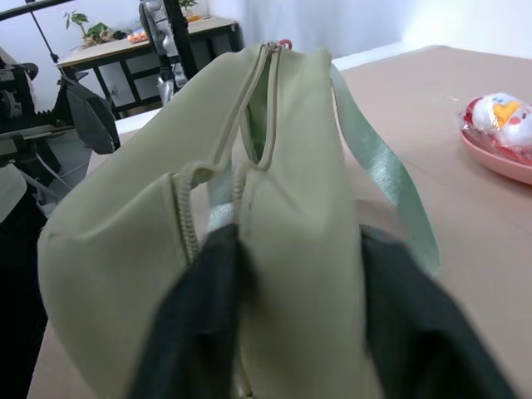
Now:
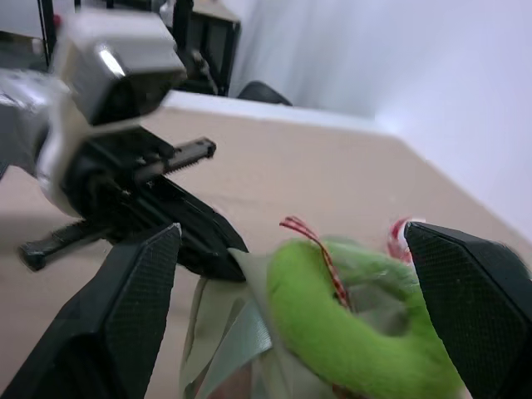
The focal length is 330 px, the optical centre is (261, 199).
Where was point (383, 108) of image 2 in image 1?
[408, 25]
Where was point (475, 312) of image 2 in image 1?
on the gripper
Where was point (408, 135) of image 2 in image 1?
[446, 37]
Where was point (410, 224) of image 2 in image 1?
on the gripper
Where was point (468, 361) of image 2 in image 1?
on the gripper
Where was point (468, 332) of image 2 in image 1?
on the gripper
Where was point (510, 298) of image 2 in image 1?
on the gripper
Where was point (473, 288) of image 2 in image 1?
on the gripper
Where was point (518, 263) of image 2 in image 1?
on the gripper
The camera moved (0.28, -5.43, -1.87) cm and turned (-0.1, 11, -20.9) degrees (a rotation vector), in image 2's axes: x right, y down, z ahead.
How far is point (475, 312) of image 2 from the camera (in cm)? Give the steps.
Same point in image 1: it moves with the camera, so can't triangulate
Depth by eye ≈ 6.9 cm
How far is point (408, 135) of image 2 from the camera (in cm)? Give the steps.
Same point in image 1: (446, 37)
Lens distortion: small
With the camera's turn undone = (446, 37) rotated by (0.1, -11, 20.9) degrees = (411, 110)
Parallax in y = 110 − 135 = -25 px
Pixels from centre = 110 − 199 = -89 px
Depth = (focal length × move down − pixels from centre × move ahead) / parallax = (330 × (-5.43) − (-89) × (-1.87)) / (-25) = (-1791.9 − 166.43) / (-25) = -1958.33 / (-25) = 78.3 cm
